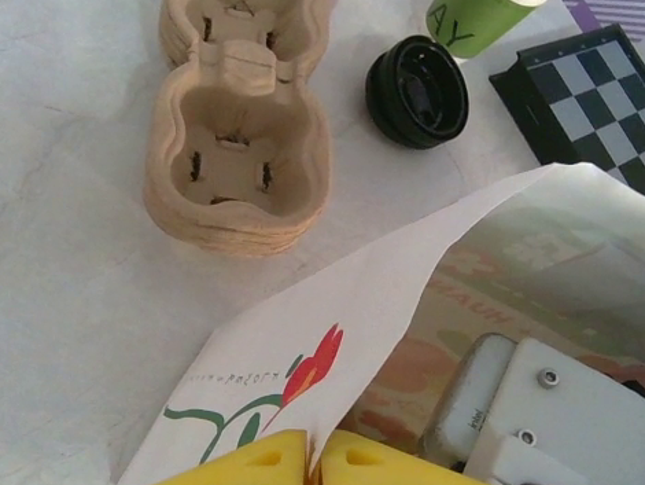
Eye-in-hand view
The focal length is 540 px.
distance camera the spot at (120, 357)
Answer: 32.2 cm
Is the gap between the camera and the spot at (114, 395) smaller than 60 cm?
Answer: Yes
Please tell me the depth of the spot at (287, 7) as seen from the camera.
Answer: 38.3 cm
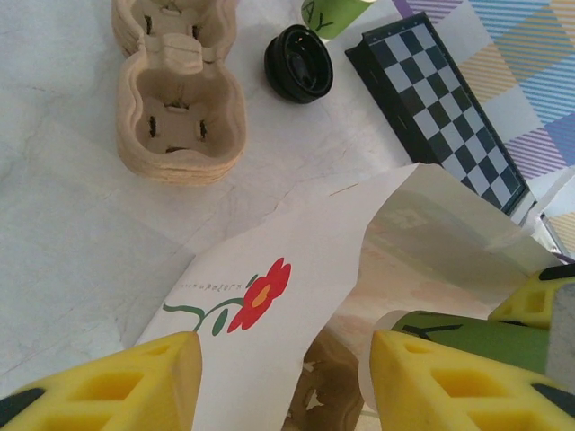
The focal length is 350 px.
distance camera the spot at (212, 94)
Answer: 32.9 cm
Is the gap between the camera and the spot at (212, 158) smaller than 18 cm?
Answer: No
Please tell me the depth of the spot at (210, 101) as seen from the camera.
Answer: 33.4 cm
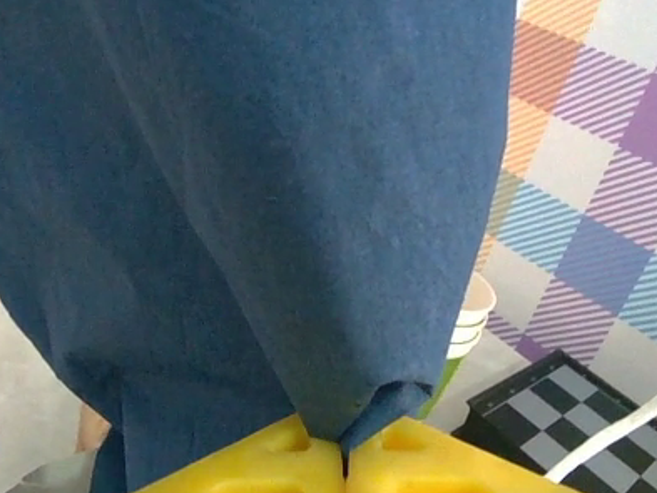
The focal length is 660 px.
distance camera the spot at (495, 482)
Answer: 7.1 cm
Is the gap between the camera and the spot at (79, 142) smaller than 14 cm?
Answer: Yes
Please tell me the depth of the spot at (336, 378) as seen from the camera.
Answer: 8.3 cm
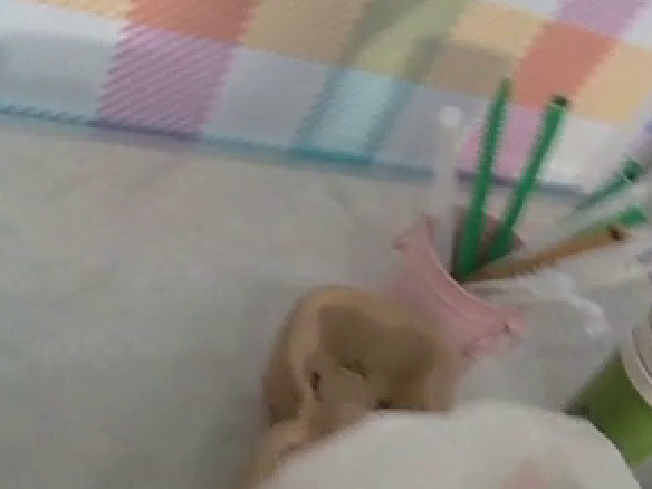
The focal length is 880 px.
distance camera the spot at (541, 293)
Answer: 53.1 cm
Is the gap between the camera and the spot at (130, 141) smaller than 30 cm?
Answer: No
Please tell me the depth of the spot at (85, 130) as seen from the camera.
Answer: 69.1 cm
